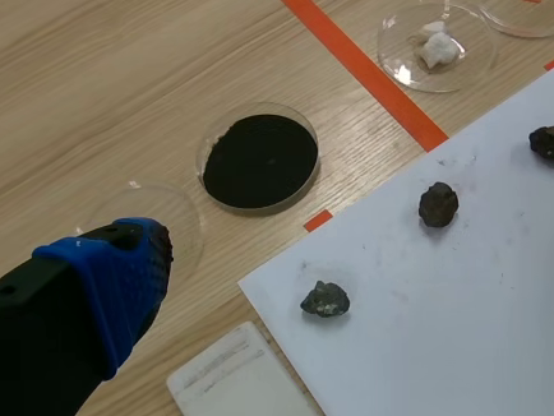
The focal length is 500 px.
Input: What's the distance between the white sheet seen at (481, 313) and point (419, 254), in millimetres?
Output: about 53 mm
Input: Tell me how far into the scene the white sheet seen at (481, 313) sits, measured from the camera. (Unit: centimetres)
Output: about 29.1 cm
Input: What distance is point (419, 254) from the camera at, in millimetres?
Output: about 316 mm
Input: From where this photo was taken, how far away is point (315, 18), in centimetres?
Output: about 42.9 cm
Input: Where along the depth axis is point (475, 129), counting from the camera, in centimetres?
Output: about 35.1 cm
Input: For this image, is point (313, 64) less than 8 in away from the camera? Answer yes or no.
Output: no
